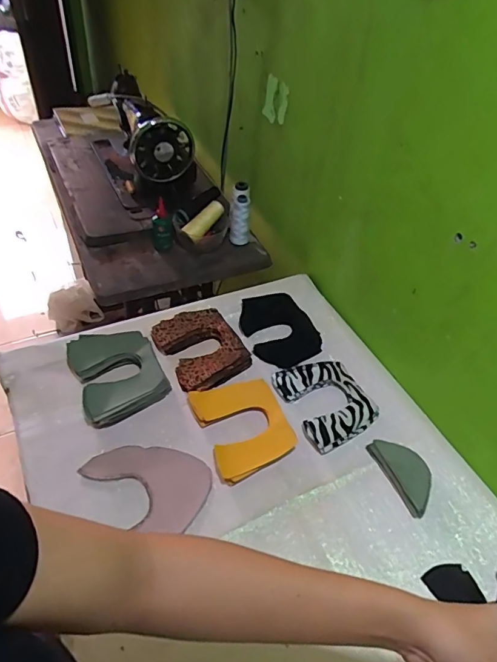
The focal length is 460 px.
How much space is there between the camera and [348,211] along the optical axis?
32.45 inches

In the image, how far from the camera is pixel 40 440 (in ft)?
2.254

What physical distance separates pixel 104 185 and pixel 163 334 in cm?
58.5

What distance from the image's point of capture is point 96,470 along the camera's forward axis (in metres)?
0.653

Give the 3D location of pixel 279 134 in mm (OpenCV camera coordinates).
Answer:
(68, -440, 1027)

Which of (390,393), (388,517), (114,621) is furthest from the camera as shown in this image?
(390,393)

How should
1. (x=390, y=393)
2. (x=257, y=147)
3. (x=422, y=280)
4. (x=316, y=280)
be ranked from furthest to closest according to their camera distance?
1. (x=257, y=147)
2. (x=316, y=280)
3. (x=390, y=393)
4. (x=422, y=280)

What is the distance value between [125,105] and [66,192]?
260mm

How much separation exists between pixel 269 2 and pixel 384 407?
834 mm

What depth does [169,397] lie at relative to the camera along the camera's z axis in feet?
2.479

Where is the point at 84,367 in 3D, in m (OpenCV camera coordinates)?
(-0.270, 0.060, 0.760)

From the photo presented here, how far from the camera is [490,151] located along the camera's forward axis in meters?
0.545

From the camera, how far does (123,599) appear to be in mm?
307

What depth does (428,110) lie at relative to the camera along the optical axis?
0.610m

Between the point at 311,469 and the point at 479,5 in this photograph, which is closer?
the point at 479,5

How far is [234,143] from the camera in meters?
1.147

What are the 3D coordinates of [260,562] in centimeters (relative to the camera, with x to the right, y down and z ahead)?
(1.0, 17.9, 35.6)

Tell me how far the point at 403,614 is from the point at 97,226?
38.11 inches

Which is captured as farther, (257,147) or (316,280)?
(257,147)

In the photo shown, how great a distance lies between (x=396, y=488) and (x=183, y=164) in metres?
0.801

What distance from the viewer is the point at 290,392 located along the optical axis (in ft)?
2.498

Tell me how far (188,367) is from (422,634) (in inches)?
20.43

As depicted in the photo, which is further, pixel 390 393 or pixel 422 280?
pixel 390 393
